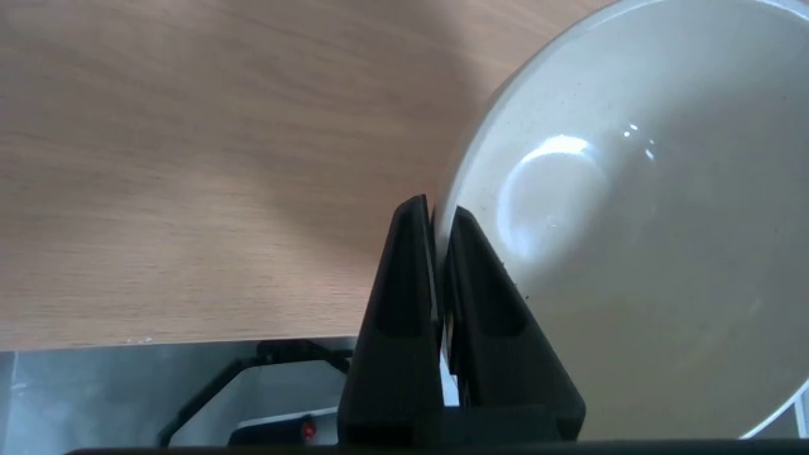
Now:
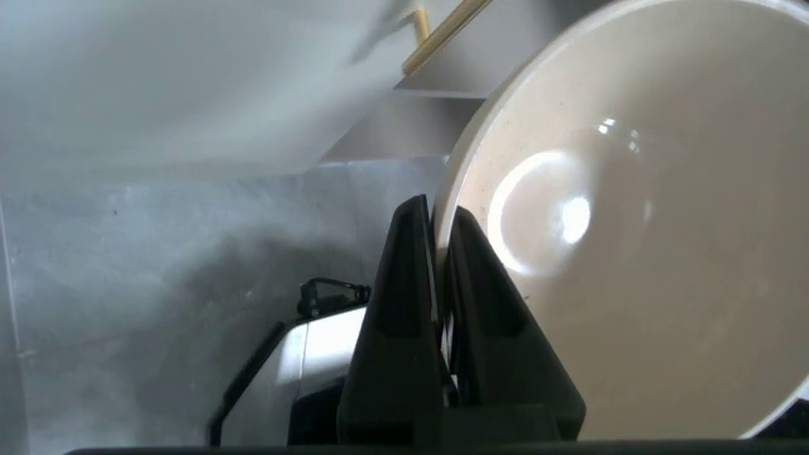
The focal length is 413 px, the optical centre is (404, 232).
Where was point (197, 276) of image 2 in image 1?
hidden
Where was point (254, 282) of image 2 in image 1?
hidden
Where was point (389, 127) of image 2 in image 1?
hidden
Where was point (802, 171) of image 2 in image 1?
out of view
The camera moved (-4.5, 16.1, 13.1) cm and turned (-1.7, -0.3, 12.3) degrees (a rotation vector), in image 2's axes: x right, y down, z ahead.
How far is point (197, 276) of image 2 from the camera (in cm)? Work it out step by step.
Same point in image 1: hidden, so can't triangulate
Estimated depth ≈ 70.4 cm
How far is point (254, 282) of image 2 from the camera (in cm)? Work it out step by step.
Same point in image 1: hidden, so can't triangulate
Estimated depth ≈ 74.6 cm
